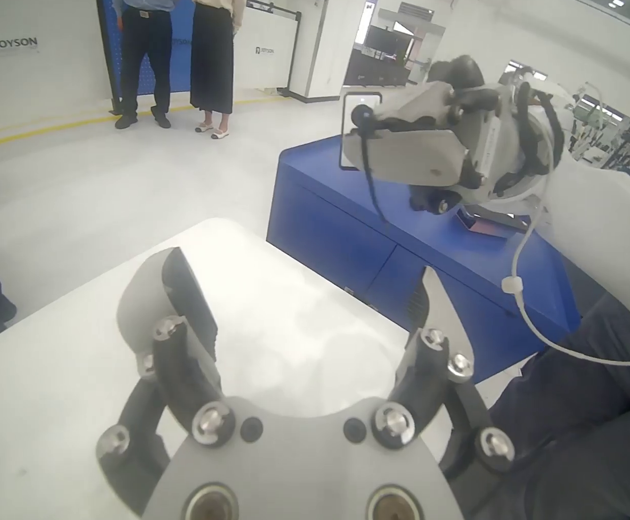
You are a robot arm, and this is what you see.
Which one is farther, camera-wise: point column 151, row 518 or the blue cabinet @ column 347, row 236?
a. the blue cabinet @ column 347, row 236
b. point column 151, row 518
a.
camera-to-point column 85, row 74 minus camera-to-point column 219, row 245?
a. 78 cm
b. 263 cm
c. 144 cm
c.
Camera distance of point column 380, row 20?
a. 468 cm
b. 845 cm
a.
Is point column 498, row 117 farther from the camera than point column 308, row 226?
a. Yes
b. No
b.
